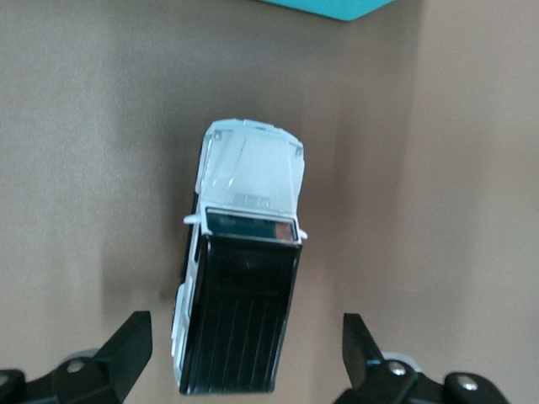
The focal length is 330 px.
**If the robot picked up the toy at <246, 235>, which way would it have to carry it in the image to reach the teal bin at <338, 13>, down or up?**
up

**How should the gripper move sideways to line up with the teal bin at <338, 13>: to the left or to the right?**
right

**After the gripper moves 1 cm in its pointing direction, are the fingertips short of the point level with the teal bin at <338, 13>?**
yes

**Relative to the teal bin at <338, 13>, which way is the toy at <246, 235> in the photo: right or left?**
left

